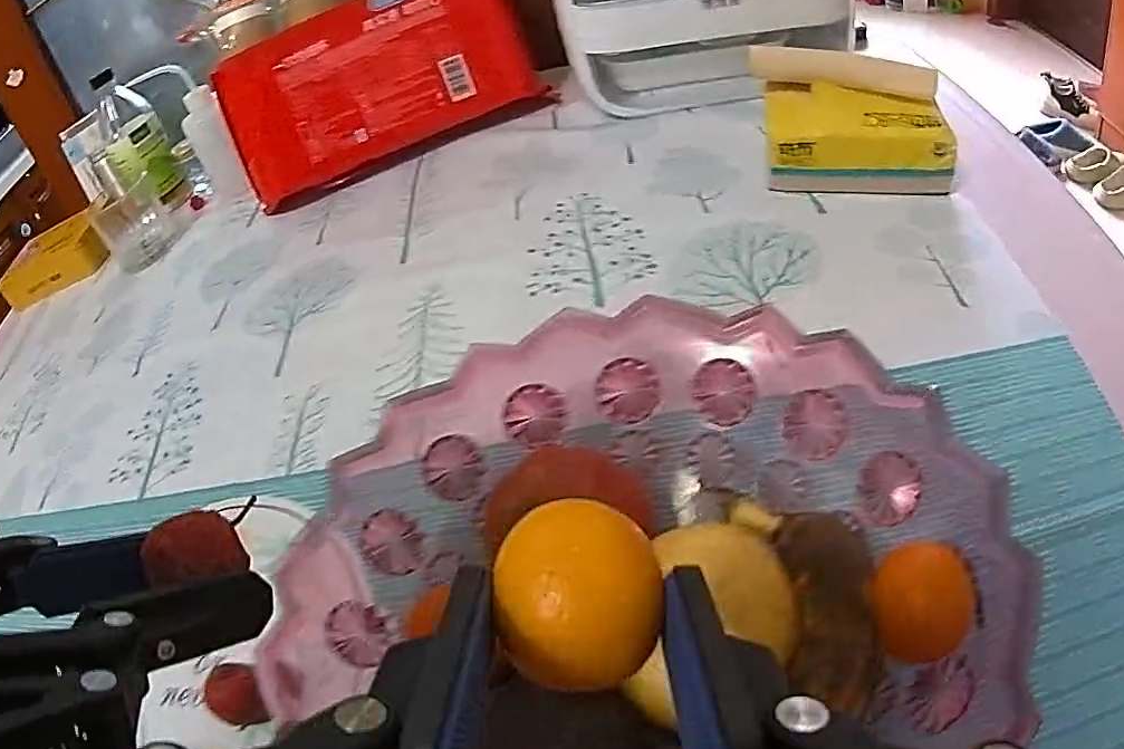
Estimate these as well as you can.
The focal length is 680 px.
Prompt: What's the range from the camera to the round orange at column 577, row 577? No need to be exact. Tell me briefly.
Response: Around 4 inches.

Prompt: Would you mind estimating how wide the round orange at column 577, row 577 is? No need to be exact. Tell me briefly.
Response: 1 inch or so.

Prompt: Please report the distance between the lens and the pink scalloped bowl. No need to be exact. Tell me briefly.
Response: Approximately 11 inches.

